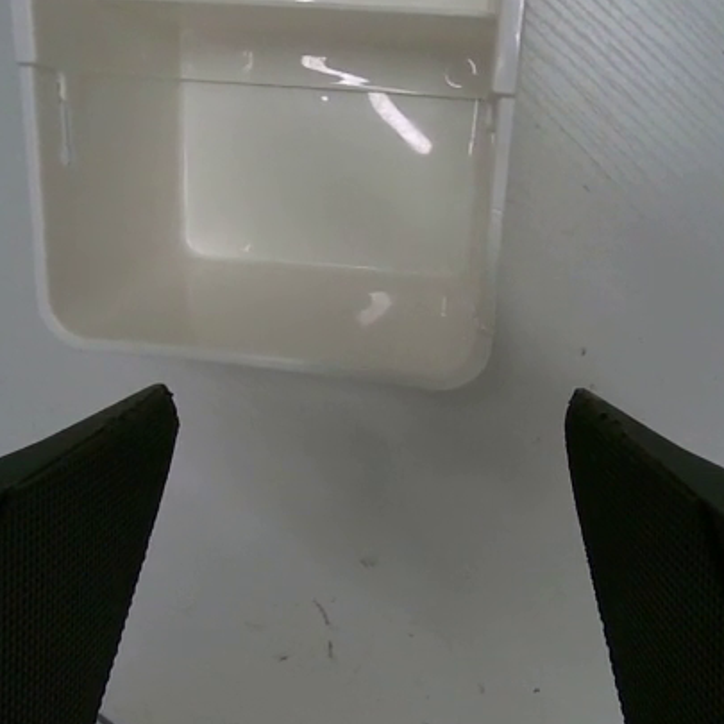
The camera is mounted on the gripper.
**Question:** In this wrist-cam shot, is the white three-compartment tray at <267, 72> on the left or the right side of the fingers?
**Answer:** That's left.

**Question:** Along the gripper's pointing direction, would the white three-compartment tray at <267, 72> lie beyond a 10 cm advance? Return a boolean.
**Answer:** true

